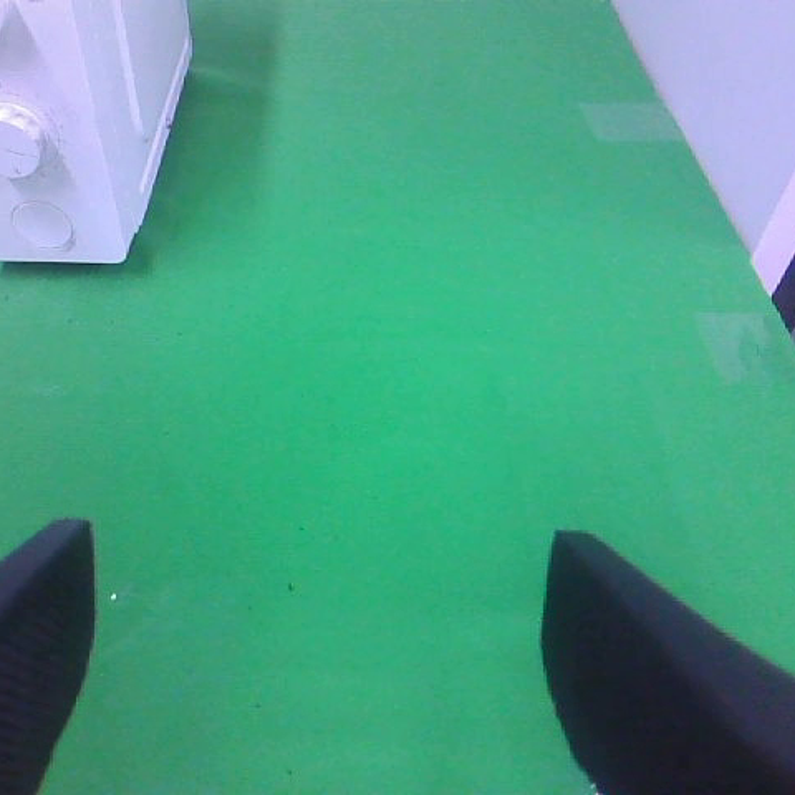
(1) What forward advance puts the fingertips level with the microwave near (9, 120)? In centimetres, please.
Solution: 35.5 centimeters
(2) What lateral offset separates the microwave near (9, 120) from the gripper's fingertips? In centimetres, please.
Solution: left by 15.9 centimeters
